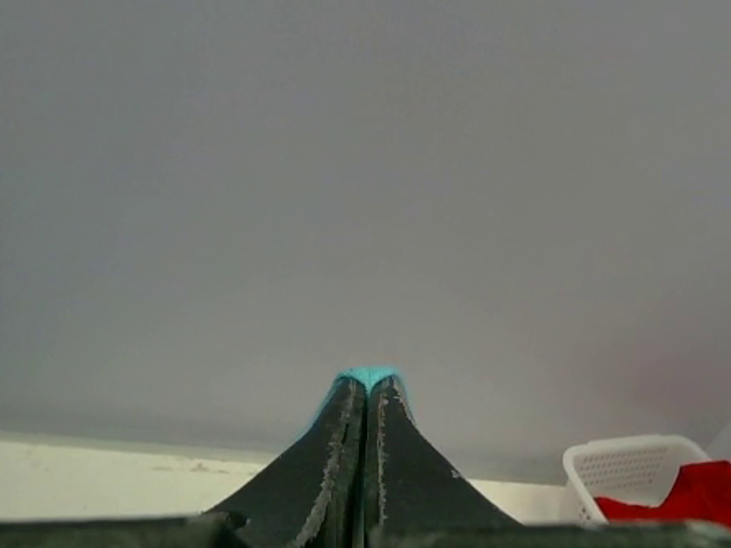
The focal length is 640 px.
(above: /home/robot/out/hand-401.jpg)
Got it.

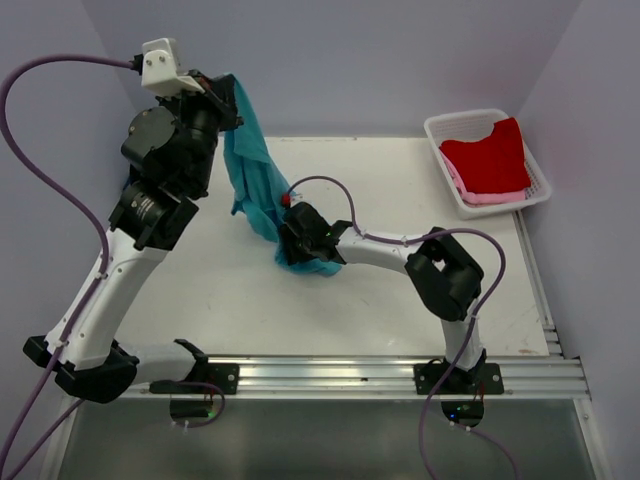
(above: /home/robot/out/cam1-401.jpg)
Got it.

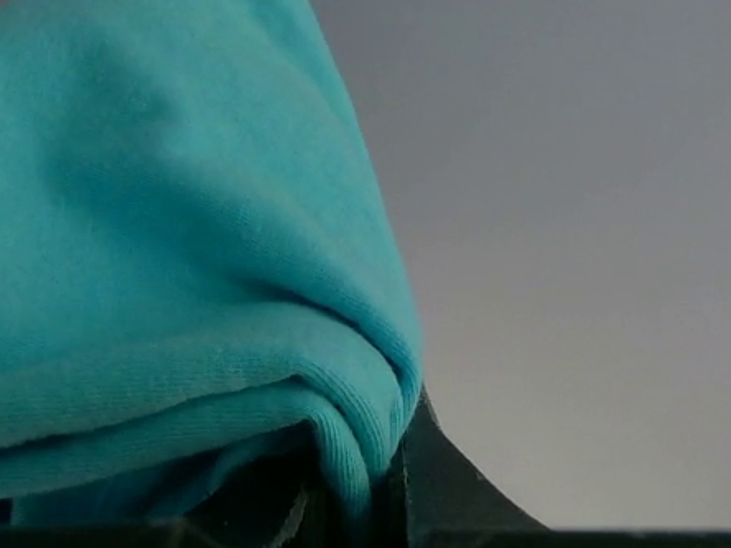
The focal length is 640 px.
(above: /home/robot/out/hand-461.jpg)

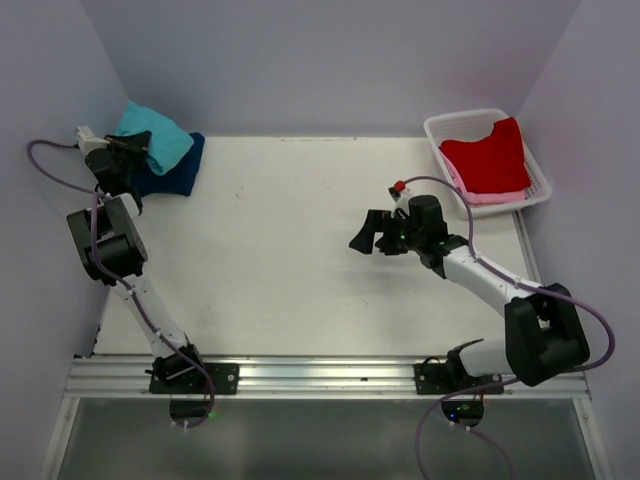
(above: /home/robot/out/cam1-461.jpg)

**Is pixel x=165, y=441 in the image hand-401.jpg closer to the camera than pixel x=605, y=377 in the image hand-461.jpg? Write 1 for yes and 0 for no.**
0

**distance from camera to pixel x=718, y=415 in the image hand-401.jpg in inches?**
35.3

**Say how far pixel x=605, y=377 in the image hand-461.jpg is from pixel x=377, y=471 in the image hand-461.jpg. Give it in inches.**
15.0

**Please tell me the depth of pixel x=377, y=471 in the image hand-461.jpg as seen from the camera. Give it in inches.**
3.7

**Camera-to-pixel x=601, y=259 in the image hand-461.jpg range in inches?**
14.1

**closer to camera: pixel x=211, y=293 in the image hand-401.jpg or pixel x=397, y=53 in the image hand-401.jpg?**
pixel x=397, y=53 in the image hand-401.jpg

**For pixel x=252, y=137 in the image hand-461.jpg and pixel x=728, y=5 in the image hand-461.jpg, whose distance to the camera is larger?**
pixel x=728, y=5 in the image hand-461.jpg

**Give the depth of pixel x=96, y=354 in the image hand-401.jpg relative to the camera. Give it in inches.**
26.6

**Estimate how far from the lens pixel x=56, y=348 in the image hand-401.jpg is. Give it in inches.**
26.1

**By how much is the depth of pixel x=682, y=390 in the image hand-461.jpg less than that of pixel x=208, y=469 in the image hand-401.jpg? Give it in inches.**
12.3

